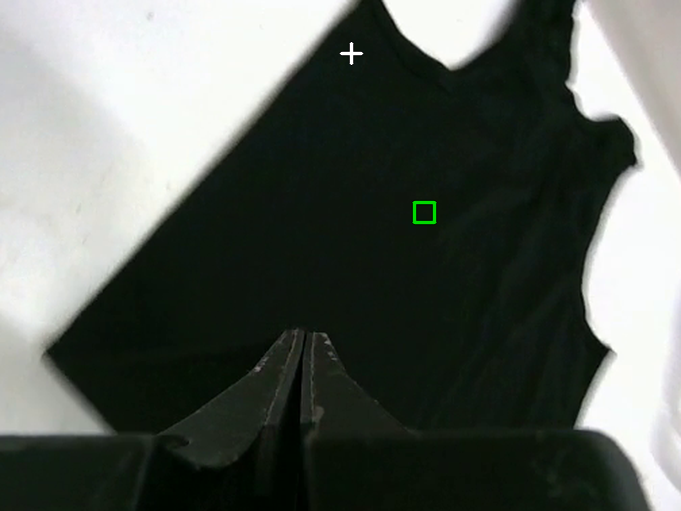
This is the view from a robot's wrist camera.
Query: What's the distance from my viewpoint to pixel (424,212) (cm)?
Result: approximately 38.3 centimeters
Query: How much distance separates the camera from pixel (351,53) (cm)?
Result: approximately 35.0 centimeters
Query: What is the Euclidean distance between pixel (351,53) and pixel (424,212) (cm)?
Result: approximately 11.9 centimeters
